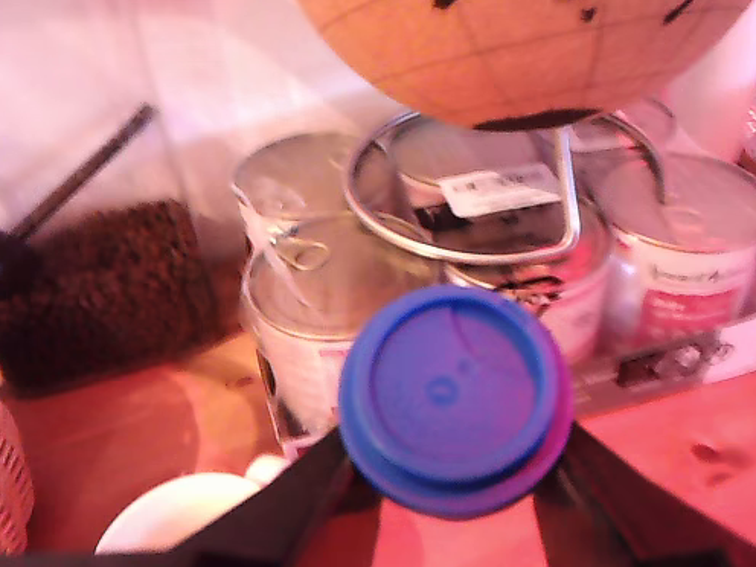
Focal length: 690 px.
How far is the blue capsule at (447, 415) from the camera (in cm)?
9.3
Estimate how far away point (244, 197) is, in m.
0.416
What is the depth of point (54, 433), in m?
0.433
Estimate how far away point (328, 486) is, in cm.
9.3
